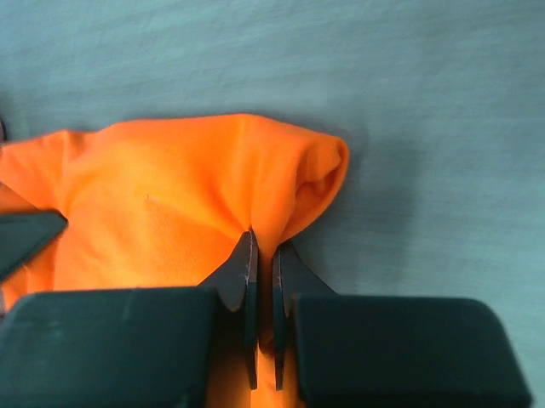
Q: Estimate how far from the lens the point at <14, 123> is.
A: about 24.3 centimetres
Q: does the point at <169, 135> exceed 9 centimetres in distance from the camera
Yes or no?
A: yes
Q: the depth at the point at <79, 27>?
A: about 19.0 centimetres
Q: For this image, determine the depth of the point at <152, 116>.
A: about 17.7 centimetres
